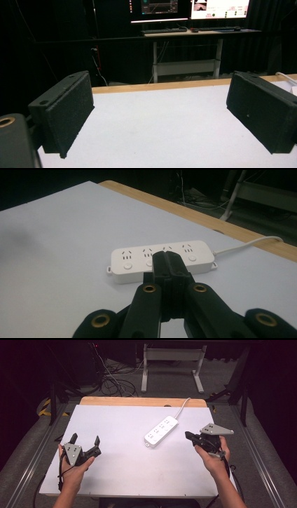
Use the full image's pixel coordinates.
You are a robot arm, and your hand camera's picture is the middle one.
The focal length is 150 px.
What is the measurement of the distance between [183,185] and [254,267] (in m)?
1.985

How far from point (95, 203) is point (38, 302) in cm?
36.0

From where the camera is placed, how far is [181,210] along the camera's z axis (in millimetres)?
530

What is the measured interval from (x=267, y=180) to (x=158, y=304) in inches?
85.93

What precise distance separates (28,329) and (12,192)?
691 millimetres

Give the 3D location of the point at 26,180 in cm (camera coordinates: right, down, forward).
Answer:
(-57.2, -34.5, 71.3)

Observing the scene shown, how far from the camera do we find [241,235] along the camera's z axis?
1.434ft

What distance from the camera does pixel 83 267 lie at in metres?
0.319

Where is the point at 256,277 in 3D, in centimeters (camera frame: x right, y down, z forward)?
(22.3, 4.8, 31.0)

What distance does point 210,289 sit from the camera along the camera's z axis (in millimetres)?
69

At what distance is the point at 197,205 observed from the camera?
1.973 meters

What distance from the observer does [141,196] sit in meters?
0.599

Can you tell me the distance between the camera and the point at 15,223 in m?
0.422

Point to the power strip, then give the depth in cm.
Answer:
[133,262], 29.0 cm

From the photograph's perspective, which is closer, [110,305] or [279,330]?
[279,330]

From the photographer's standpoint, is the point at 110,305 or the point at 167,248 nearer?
the point at 110,305

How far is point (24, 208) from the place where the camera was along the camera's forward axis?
48.1 centimetres

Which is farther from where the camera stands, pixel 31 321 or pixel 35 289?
pixel 35 289
